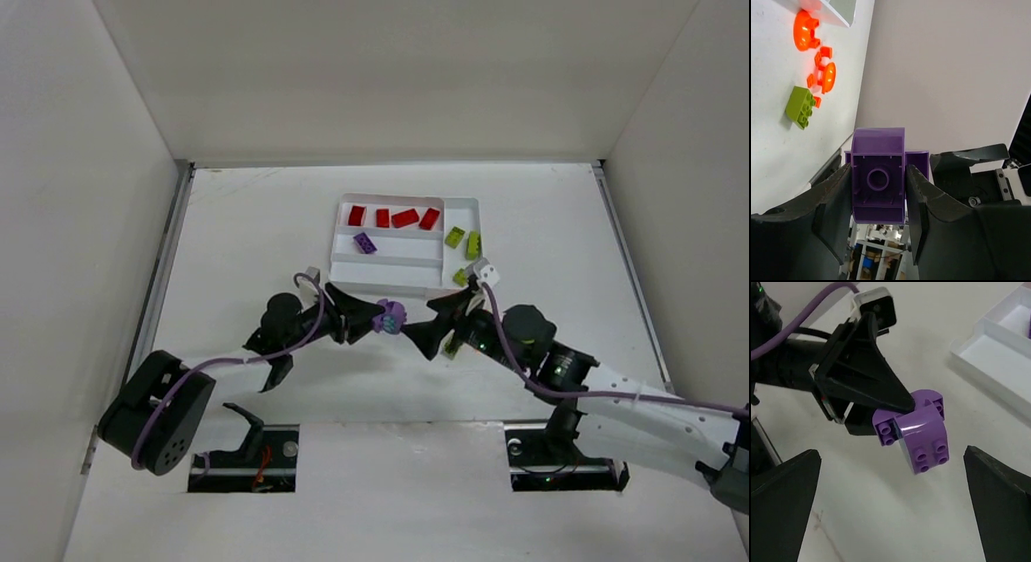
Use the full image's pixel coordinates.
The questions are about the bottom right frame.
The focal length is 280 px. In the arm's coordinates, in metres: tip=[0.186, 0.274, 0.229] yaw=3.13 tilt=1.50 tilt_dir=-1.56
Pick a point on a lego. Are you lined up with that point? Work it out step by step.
Lego: at (920, 432)
Going straight down, the gripper lands at: (962, 537)
Gap right in the image: about 0.004 m
Gap up in the image: about 0.040 m
Image right, in the arm's axes = (cos(yaw), sin(yaw)) = (cos(3.13), sin(3.13)) = (-1.000, 0.012)
Image up, in the arm's axes = (-sin(yaw), cos(yaw)) = (-0.012, -1.000)
Move = gap right * image right + gap up * image up = 0.004 * (-1.000, 0.012) + 0.040 * (-0.012, -1.000) = (-0.004, -0.040) m
Target = tip + move = (0.186, 0.274) + (-0.004, -0.040) = (0.182, 0.234) m
Distance to move = sqrt((-0.004)^2 + (-0.040)^2) = 0.040 m
Lined up (within 0.02 m)? 0.040 >= 0.02, so no
